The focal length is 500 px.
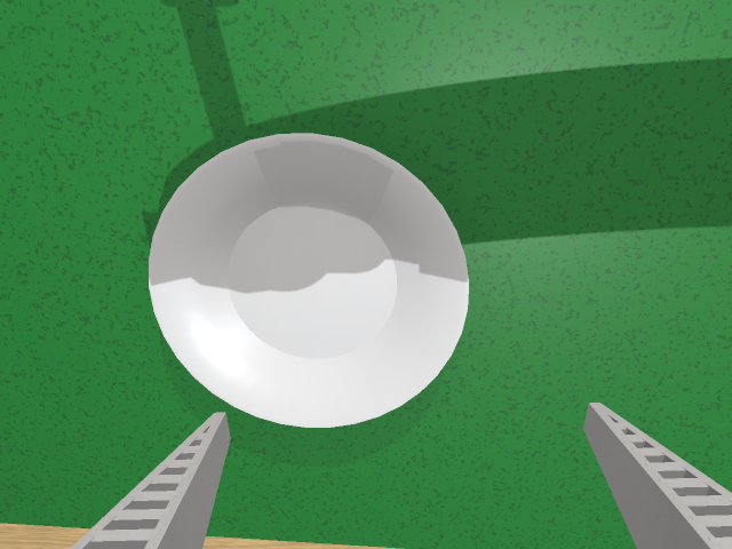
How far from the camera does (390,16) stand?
222 mm

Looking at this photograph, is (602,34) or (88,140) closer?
(602,34)

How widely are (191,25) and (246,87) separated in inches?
1.37

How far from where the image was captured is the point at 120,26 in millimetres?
227

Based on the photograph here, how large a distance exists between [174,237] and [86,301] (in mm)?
79

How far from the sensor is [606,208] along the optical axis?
251mm

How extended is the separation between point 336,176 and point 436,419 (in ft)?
0.526

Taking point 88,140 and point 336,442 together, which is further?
point 336,442

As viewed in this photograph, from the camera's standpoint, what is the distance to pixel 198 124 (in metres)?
0.242

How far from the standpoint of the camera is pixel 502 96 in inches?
9.17

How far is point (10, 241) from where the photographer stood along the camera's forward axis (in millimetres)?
268

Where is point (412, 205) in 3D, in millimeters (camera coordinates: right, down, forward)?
(22, -33, 237)

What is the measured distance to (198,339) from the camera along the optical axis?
27.0 cm

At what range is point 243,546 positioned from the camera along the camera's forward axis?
34.9cm

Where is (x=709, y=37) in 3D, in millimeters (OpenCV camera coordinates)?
(153, -105, 221)

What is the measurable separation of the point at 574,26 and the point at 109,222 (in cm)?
24.6

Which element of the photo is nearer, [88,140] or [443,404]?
[88,140]
